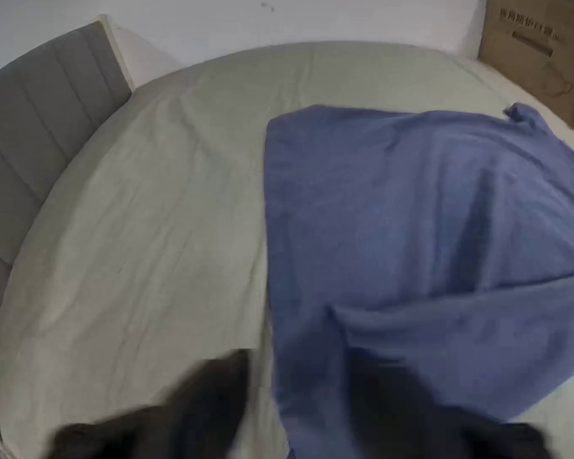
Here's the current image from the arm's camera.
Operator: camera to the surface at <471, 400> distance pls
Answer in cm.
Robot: About 10.6 cm.
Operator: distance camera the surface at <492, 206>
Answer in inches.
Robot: About 7.4 in from the camera.
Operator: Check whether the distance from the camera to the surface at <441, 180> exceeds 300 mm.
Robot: No
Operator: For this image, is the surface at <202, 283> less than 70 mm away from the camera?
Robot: No
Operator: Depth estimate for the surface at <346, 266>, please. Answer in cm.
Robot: It's about 17.1 cm away.
